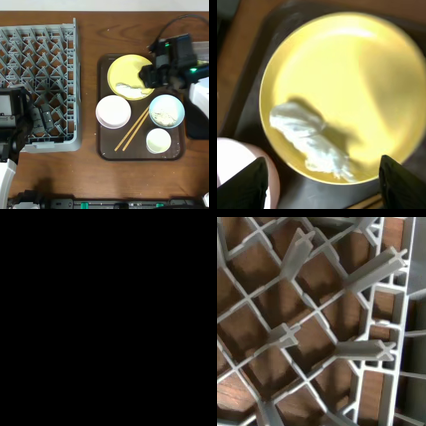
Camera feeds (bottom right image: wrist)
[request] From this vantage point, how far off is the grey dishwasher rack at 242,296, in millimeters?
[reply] Approximately 255 mm.
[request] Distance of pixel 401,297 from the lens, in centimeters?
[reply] Approximately 28.1 cm.
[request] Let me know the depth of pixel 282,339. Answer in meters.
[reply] Approximately 0.175 m.
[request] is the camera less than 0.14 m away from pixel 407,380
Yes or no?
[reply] No.
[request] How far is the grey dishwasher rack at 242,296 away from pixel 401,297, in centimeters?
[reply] Approximately 13.1 cm.
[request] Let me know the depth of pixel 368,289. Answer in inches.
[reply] Approximately 10.8 in.
